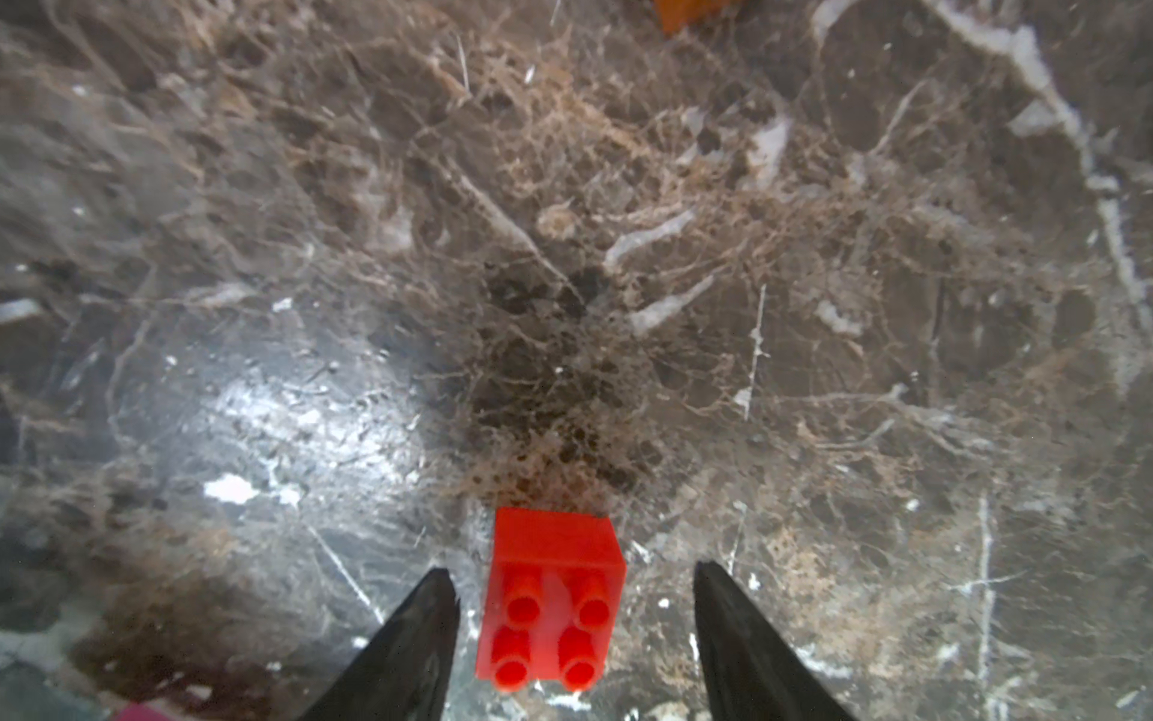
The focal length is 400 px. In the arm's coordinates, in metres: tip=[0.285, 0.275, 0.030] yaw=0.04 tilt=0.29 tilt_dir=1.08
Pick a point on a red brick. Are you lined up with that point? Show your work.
Red brick: at (552, 593)
Where the gripper would land: (577, 590)
Error right in the image ≈ -0.006 m
Error up in the image ≈ 0.001 m
Image right, in the arm's axes = (cos(yaw), sin(yaw)) = (cos(0.04), sin(0.04)) = (0.999, 0.040)
Image up, in the arm's axes = (-sin(yaw), cos(yaw)) = (-0.040, 0.999)
Move = error right × image right + error up × image up = -0.006 × (0.999, 0.040) + 0.001 × (-0.040, 0.999) = (-0.006, 0.001) m
Target = tip + move = (0.285, 0.275) + (-0.006, 0.001) = (0.279, 0.276) m
Distance to move = √((-0.006)² + 0.001²) = 0.006 m
Lined up (within 0.02 m)? 0.006 < 0.02, so yes
